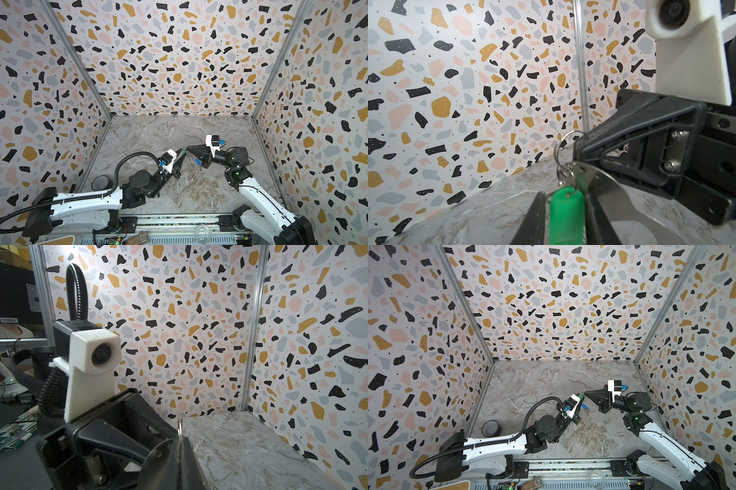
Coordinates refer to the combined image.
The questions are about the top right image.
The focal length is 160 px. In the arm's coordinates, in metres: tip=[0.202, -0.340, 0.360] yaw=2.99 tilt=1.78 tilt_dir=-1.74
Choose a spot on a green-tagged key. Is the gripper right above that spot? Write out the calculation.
Green-tagged key: pixel (566, 217)
Spot straight below the gripper: (562, 203)
Gap right in the picture ≈ 0.001 m
Gap up in the picture ≈ -0.008 m
Picture right, in the arm's axes = (cos(yaw), sin(yaw)) = (cos(2.99), sin(2.99)) = (-0.989, 0.151)
Picture up, in the arm's axes = (-sin(yaw), cos(yaw)) = (-0.151, -0.989)
Move = gap right · picture right + gap up · picture up = 0.001 · (-0.989, 0.151) + (-0.008) · (-0.151, -0.989) = (0.000, 0.008) m
Target = tip + move = (0.202, -0.340) + (0.000, 0.008) = (0.202, -0.332) m
Distance to move = √(0.000² + 0.008²) = 0.008 m
Lined up (within 0.02 m)? 0.008 < 0.02, so yes
